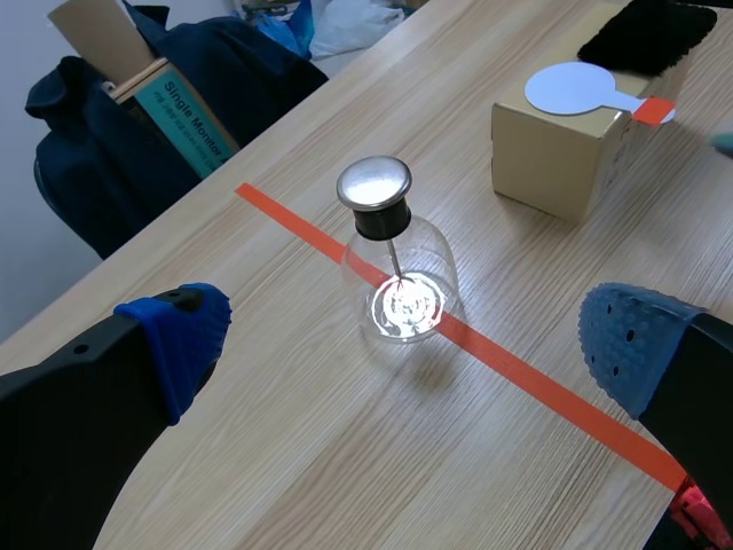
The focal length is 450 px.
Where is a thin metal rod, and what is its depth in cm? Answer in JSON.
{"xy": [391, 245], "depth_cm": 32.6}
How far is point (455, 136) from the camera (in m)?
0.530
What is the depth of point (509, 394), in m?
0.347
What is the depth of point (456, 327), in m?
0.391
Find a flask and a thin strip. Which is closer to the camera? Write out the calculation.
Flask: at (401, 303), depth ~ 35.7 cm
Thin strip: at (607, 430), depth ~ 31.5 cm
Compare the depths: 31.5 < 35.7
Answer: thin strip
